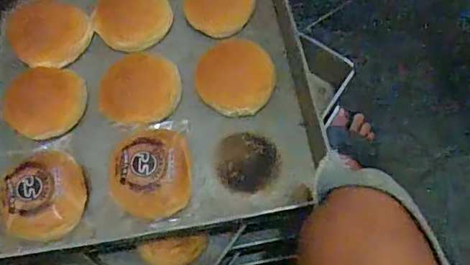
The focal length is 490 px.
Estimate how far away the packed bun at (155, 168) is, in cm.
57.4
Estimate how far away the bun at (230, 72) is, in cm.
63.5
